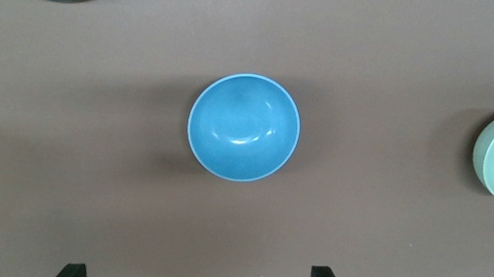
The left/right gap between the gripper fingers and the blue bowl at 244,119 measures 36 mm right.
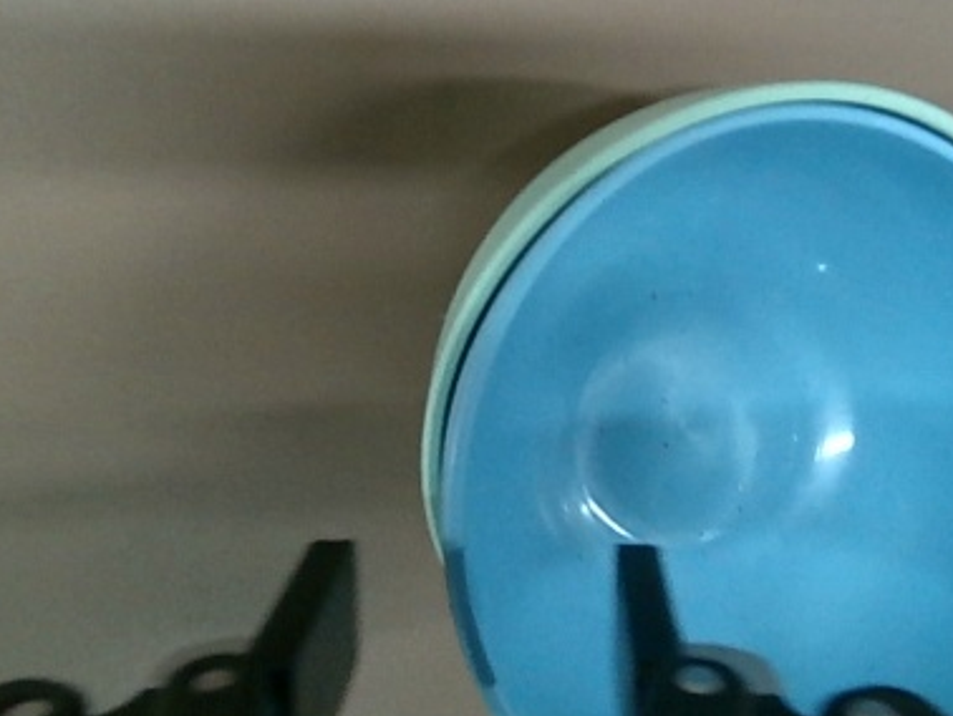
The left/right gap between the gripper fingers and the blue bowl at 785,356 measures 63 mm right.
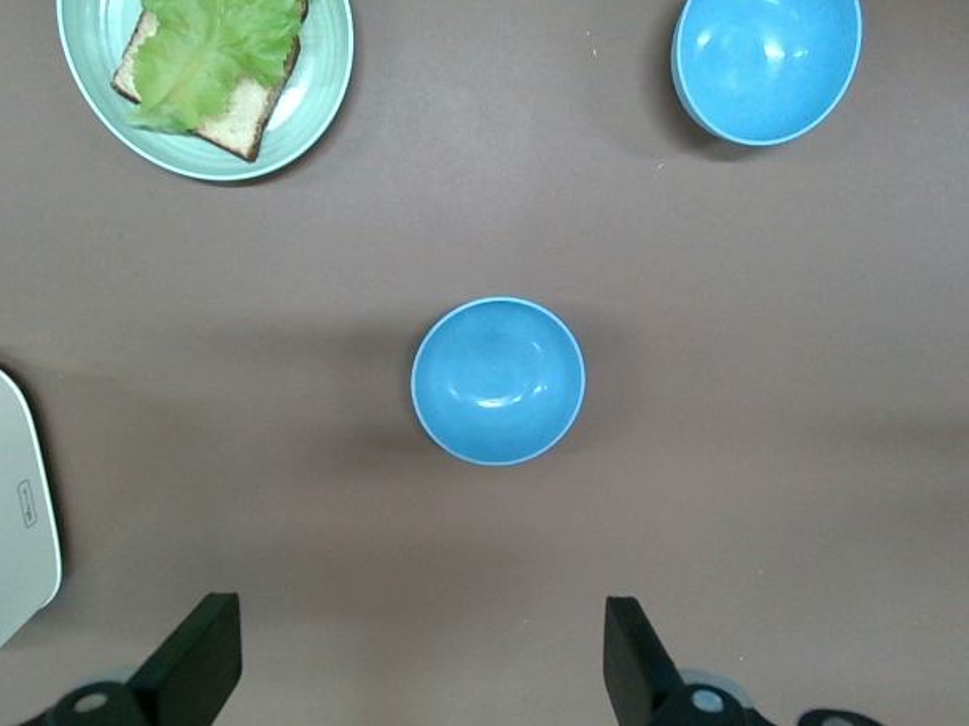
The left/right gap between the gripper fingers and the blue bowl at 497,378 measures 37 mm right.
